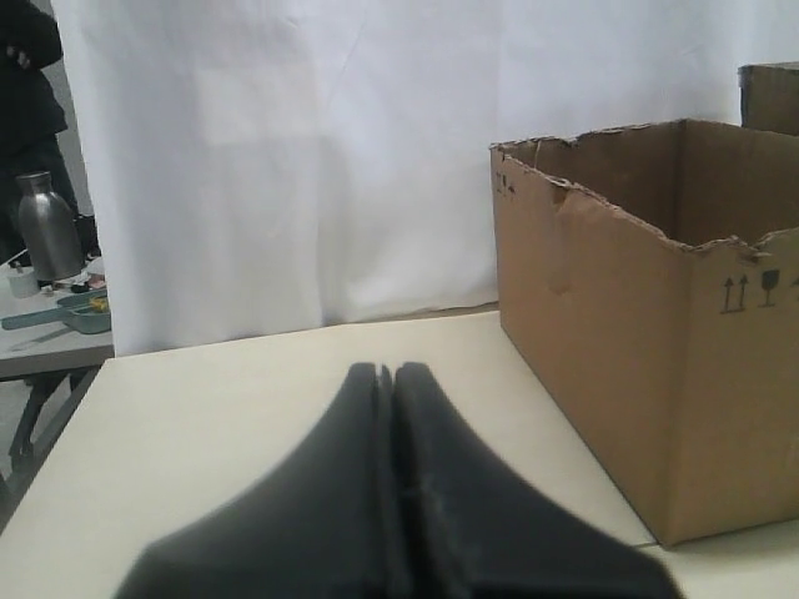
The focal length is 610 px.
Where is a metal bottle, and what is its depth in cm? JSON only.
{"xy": [48, 230], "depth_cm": 91.9}
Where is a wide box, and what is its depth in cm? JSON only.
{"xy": [647, 240], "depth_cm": 33.7}
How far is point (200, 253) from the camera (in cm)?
64.5
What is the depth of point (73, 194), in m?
1.047
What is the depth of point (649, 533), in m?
0.393
